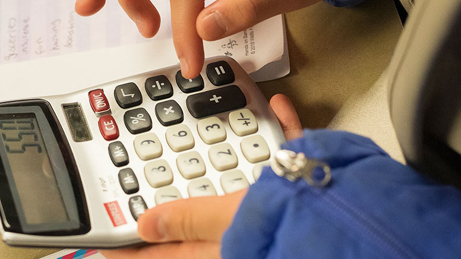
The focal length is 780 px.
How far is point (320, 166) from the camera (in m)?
0.298
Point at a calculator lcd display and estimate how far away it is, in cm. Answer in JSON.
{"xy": [31, 169], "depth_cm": 36.3}
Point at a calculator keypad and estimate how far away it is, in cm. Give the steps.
Position in the image: (182, 135)
Opposite edges: (100, 130), (267, 141)
Apparent span = sqrt((267 - 100)**2 + (141 - 130)**2) = 167 px
Real span ~ 8.0 cm
Distance = focal length * real span / apparent span = 780 * 8.0 / 167 = 37.4 cm
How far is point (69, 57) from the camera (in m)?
0.450
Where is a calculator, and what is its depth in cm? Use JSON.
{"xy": [119, 153], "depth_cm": 37.4}
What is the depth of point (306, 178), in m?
0.296
